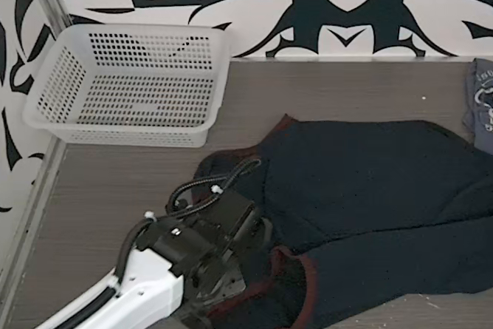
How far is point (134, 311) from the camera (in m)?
0.508
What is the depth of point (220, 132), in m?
1.093
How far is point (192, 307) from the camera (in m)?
0.725
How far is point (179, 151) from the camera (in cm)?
107.7
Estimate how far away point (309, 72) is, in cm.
126.4
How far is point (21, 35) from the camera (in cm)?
106.6
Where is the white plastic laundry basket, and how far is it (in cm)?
(113, 83), 118.8 cm
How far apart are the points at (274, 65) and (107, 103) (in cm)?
36.7
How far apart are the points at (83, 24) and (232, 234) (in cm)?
75.1
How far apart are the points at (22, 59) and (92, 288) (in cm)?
70.4
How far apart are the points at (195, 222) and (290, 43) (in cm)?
66.5
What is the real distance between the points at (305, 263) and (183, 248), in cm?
30.6
